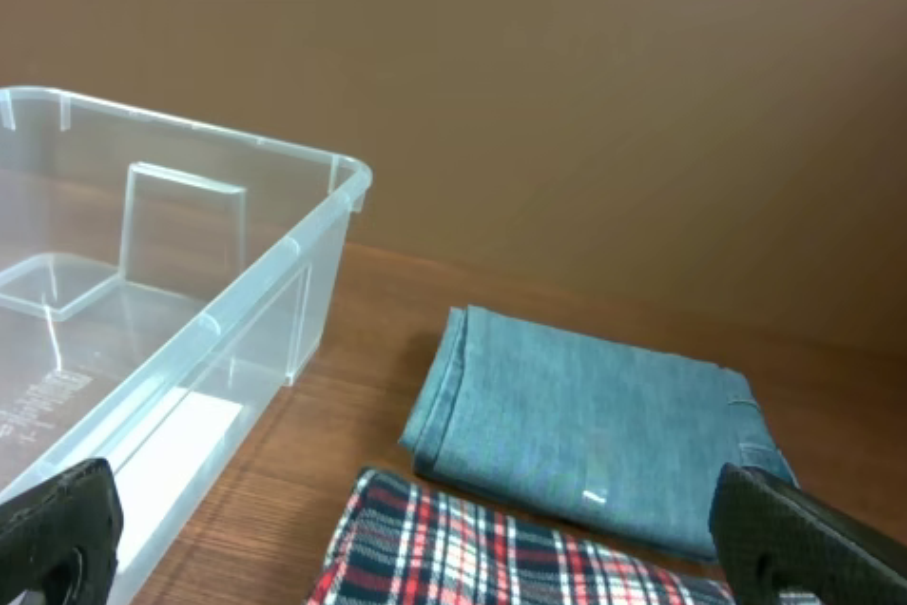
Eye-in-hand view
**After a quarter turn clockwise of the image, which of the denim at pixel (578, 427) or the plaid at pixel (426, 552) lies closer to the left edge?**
the plaid

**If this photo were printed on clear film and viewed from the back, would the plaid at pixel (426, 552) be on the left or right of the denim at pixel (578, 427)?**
right

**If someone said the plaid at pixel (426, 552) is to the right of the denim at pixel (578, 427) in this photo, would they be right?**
no

